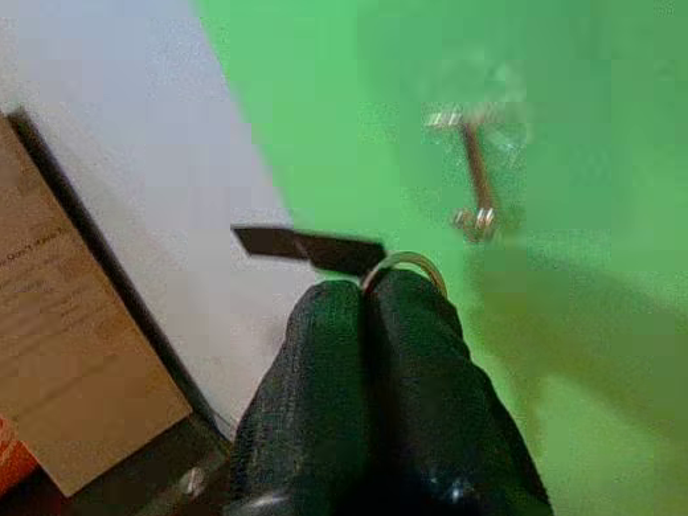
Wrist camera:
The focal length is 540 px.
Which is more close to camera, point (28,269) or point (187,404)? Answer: point (28,269)
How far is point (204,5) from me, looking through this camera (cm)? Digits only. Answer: 15.0
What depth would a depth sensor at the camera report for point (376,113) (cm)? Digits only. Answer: 11.8
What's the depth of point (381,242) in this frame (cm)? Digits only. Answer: 14.6
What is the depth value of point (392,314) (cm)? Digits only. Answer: 8.3
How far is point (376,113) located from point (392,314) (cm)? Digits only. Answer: 5.3
